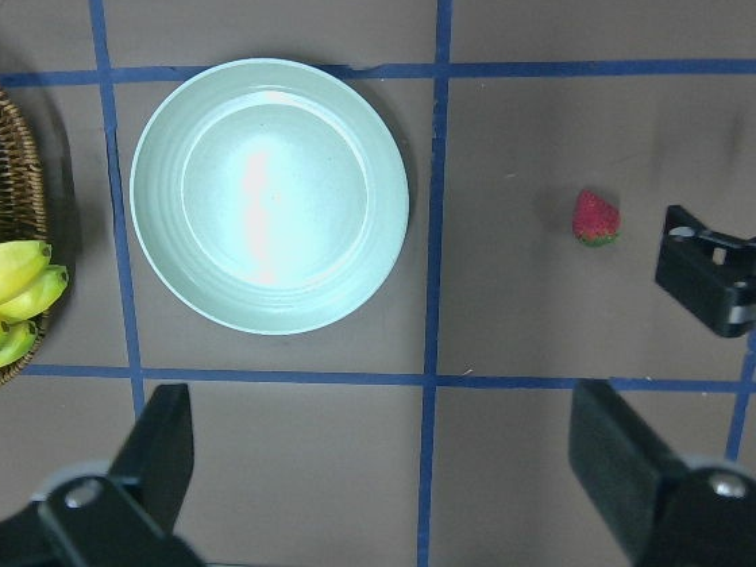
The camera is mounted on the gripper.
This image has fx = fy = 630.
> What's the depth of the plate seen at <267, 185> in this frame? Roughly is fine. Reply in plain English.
It's roughly 458 mm from the lens.
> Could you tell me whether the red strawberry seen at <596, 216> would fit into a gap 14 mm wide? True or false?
false
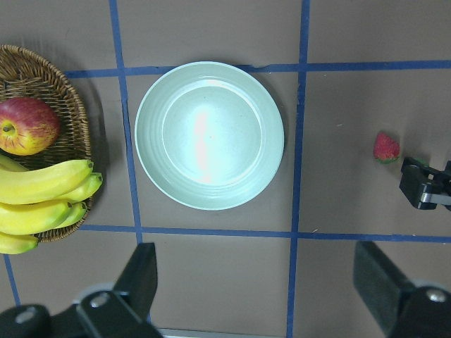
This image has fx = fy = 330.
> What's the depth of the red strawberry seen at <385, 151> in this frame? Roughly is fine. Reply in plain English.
It's roughly 408 mm from the lens.
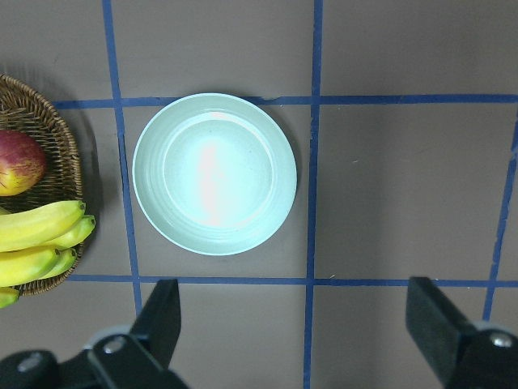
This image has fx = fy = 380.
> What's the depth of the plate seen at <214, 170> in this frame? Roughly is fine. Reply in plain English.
It's roughly 468 mm from the lens.
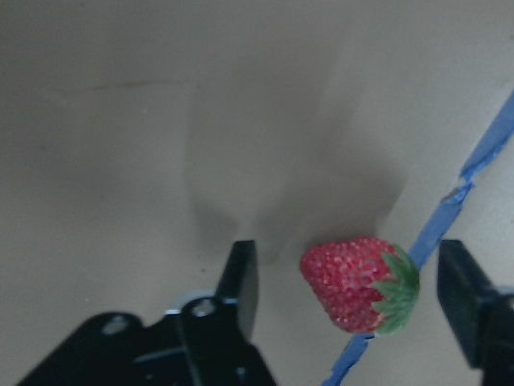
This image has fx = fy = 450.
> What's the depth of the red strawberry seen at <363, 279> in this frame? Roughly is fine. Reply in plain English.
It's roughly 139 mm from the lens.
